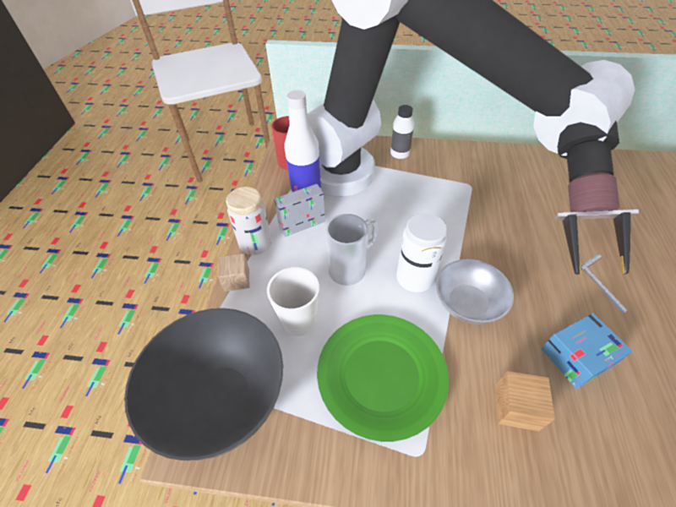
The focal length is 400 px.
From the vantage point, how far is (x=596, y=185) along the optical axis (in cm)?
58.3

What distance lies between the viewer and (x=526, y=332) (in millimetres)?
618

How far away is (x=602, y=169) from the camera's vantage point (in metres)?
0.59

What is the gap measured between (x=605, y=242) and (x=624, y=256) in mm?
174

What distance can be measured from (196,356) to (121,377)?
101.3 centimetres

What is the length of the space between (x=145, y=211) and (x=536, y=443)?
73.74 inches

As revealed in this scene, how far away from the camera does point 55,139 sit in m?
2.25

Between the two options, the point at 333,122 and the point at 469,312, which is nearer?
the point at 469,312

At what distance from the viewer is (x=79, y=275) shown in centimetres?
166.8

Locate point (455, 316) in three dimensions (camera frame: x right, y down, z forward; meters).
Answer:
(0.178, 0.095, 0.601)

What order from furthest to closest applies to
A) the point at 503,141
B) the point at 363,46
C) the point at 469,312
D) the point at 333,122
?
the point at 503,141 → the point at 333,122 → the point at 469,312 → the point at 363,46

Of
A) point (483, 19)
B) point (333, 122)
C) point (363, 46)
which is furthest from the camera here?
point (333, 122)

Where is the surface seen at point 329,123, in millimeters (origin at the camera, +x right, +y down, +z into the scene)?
(-16, -227, 696)

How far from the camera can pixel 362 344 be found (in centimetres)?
60.5

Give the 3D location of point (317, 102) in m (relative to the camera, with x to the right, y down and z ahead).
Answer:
(-0.051, -0.375, 0.987)

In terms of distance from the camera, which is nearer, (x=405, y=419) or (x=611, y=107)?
(x=405, y=419)

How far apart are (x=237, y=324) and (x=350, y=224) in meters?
0.23

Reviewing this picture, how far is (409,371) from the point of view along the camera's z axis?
1.895ft

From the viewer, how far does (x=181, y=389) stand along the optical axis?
56.2 cm

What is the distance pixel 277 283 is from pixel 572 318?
46.8 cm

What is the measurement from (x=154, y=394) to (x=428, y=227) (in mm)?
445

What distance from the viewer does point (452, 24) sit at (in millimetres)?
529

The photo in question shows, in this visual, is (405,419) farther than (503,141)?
No
